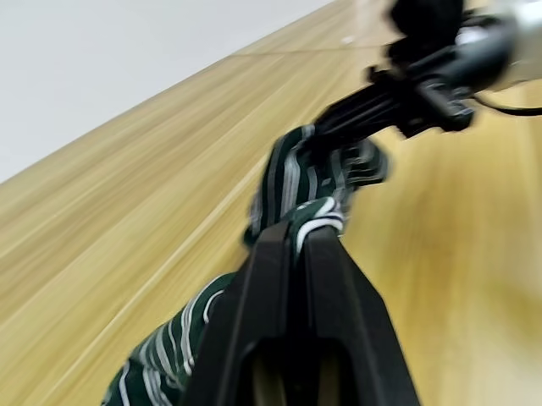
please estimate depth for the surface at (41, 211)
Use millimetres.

It's 453 mm away.

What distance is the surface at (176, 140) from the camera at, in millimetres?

I'd estimate 563 mm.

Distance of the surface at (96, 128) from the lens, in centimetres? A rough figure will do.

Depth: 70 cm.

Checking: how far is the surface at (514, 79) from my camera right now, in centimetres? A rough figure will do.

That's 20 cm.

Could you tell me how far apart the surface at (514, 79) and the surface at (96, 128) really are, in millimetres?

Straight line: 853 mm.

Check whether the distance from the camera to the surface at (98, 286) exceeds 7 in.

yep

